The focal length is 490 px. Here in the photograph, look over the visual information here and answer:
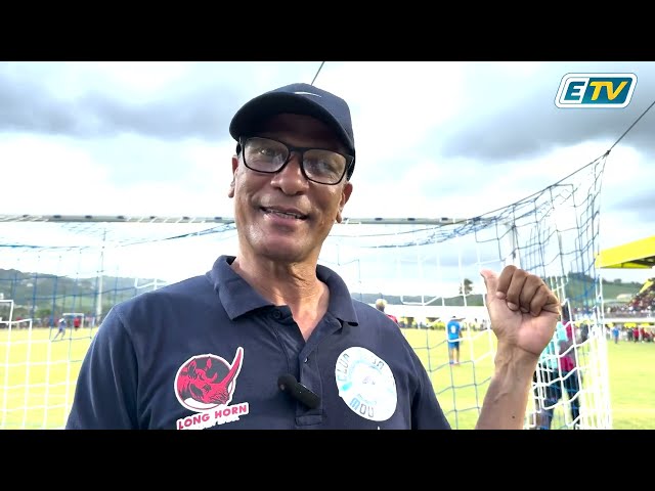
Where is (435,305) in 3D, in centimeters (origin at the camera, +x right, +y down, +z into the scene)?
(83, 46, 374)

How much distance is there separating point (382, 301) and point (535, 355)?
9.29 ft

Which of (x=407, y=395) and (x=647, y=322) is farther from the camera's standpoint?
(x=647, y=322)

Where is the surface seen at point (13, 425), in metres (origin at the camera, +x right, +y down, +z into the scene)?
(-3.17, 1.82, 4.95)

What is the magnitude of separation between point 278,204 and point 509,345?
2.00 feet

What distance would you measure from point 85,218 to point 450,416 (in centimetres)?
396

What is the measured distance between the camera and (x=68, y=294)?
4484 millimetres

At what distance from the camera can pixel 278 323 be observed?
3.46ft

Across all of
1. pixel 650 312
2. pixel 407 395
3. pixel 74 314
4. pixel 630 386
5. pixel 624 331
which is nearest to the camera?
pixel 407 395

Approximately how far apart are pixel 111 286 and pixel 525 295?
390 cm

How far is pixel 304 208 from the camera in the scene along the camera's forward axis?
1.07m

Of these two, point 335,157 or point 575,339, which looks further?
point 575,339

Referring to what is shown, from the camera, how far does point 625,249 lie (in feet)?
16.6

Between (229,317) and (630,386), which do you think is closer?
(229,317)

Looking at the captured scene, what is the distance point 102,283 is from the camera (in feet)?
13.9

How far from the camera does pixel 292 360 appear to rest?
996mm

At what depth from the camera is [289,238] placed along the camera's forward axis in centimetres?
109

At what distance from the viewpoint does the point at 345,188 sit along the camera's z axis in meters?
1.23

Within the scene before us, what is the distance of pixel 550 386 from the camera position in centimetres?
384

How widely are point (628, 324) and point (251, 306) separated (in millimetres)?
16946

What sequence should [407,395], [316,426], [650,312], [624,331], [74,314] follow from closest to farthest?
1. [316,426]
2. [407,395]
3. [74,314]
4. [650,312]
5. [624,331]

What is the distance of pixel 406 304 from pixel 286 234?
281cm

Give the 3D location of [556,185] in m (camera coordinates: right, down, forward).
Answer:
(1.50, -0.39, 3.21)
